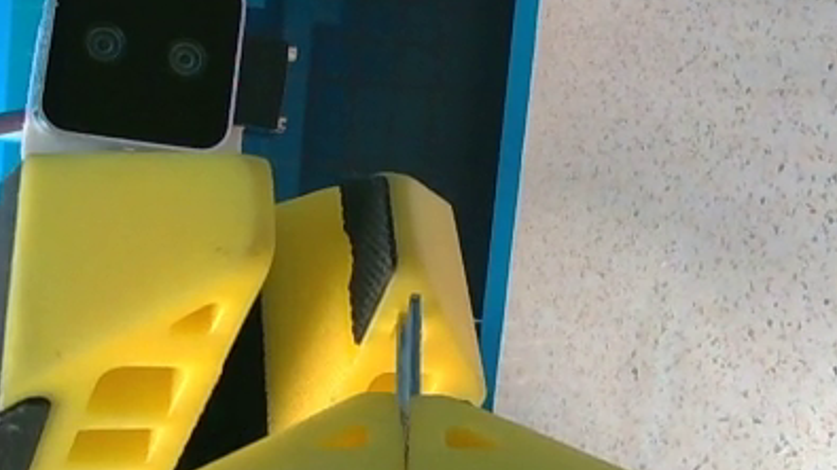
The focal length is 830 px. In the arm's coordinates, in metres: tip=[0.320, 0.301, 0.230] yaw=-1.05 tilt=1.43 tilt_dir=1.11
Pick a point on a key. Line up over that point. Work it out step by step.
Key: pixel (410, 346)
Spot straight below the gripper: right of the image
Error right in the image: about -0.003 m
Error up in the image: about 0.011 m
Image right, in the arm's axes = (cos(yaw), sin(yaw)) = (cos(-1.05), sin(-1.05)) = (0.498, -0.867)
Image up, in the arm's axes = (-sin(yaw), cos(yaw)) = (0.867, 0.498)
Move = error right * image right + error up * image up = -0.003 * (0.498, -0.867) + 0.011 * (0.867, 0.498) = (0.008, 0.008) m
Target = tip + move = (0.320, 0.301) + (0.008, 0.008) = (0.328, 0.309) m
Length of the move = sqrt(0.008^2 + 0.008^2) = 0.011 m
Lined up before the move (within 0.02 m)? 0.011 < 0.02, so yes
